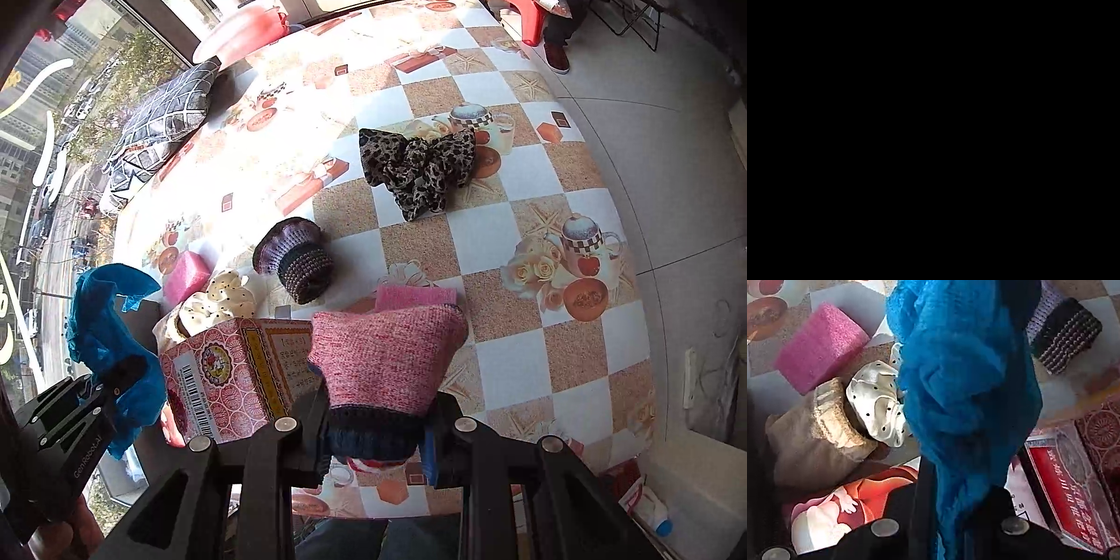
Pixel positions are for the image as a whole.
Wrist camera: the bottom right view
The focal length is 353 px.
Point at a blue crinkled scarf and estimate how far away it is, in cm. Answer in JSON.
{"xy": [965, 351], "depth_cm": 7.0}
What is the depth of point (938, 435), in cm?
7.6
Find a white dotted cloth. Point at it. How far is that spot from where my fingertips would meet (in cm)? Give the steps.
Where the fingertips would meet: pixel (945, 462), depth ≈ 13.1 cm
White dotted cloth: pixel (880, 403), depth ≈ 23.7 cm
Forward = object depth - fingertip depth = 23.7 - 13.1 = 10.6 cm
Right of the fingertips ≈ -4.4 cm
Down from the fingertips ≈ -1.2 cm
Distance = √(forward² + right² + down²) = √(10.6² + (-4.4)² + (-1.2)²) = 11.5 cm
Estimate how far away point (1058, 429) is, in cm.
14.1
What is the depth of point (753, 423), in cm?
26.5
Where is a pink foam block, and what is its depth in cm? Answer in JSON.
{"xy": [823, 345], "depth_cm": 26.0}
